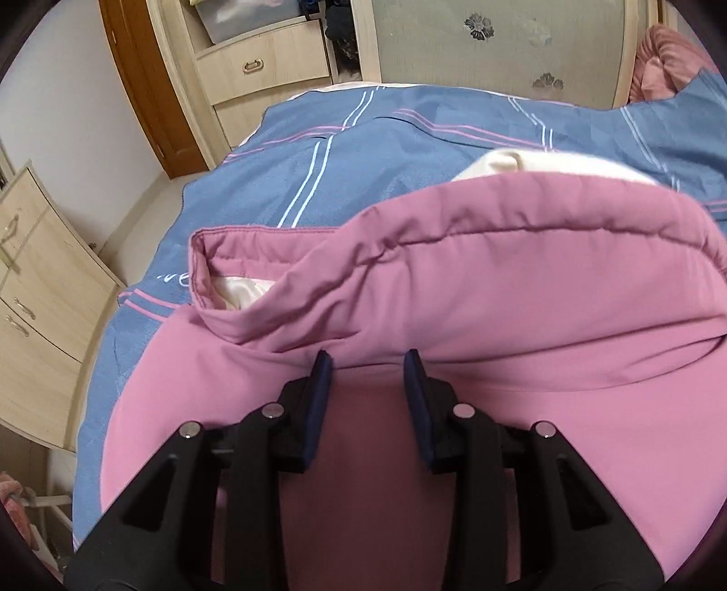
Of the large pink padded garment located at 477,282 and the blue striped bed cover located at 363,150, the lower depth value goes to the large pink padded garment.
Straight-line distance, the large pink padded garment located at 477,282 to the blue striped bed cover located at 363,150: nine inches.
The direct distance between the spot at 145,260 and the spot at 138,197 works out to twenty-four inches.
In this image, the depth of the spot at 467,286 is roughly four inches.
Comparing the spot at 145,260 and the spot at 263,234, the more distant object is the spot at 145,260.
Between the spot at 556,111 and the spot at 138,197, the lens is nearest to the spot at 556,111.
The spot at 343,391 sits four inches from the camera.
